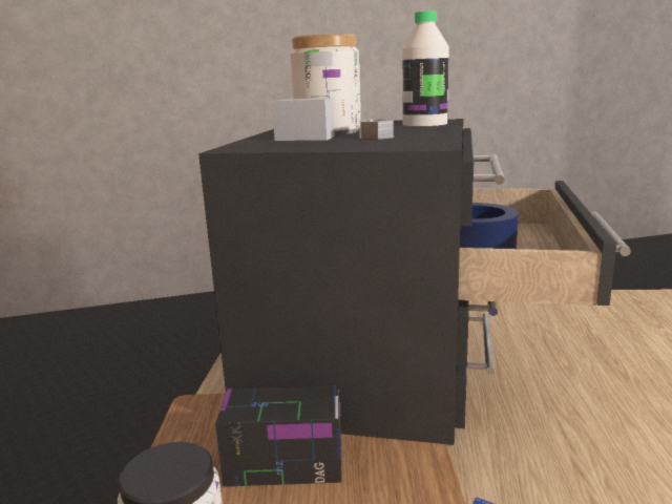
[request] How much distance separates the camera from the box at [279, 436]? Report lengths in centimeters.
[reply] About 57.5 cm.
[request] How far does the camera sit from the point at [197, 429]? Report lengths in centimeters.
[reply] About 69.2 cm.
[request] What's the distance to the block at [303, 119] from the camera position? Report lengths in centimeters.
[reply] About 67.8 cm.
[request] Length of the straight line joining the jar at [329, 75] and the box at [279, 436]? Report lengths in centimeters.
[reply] About 42.7 cm.
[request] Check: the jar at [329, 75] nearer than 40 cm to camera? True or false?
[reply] False.
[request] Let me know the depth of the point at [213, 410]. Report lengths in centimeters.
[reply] About 73.2 cm.
